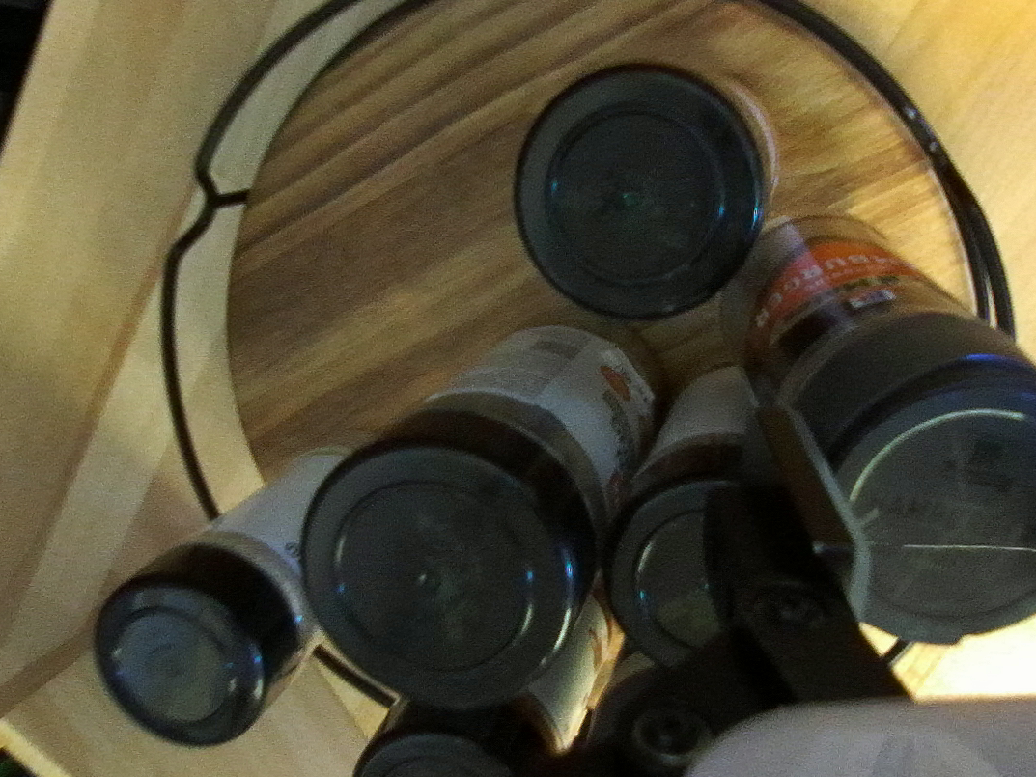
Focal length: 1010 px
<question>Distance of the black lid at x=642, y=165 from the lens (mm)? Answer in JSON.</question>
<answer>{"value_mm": 175}</answer>
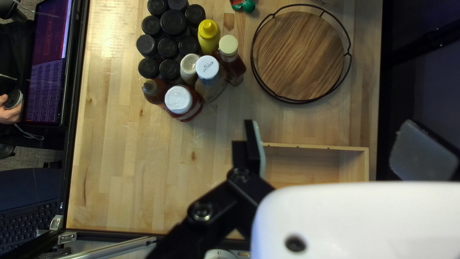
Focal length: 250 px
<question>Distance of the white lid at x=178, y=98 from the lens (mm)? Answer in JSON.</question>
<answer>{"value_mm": 494}</answer>
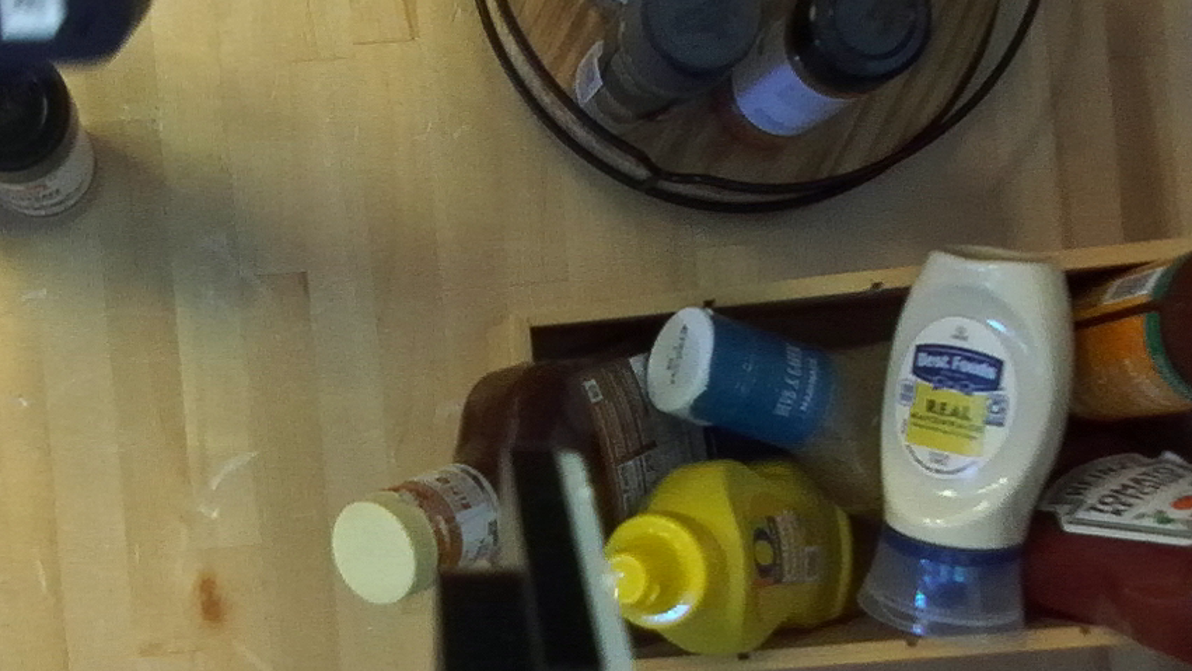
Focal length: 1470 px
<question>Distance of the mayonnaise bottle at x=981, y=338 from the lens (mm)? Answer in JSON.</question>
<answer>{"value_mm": 509}</answer>
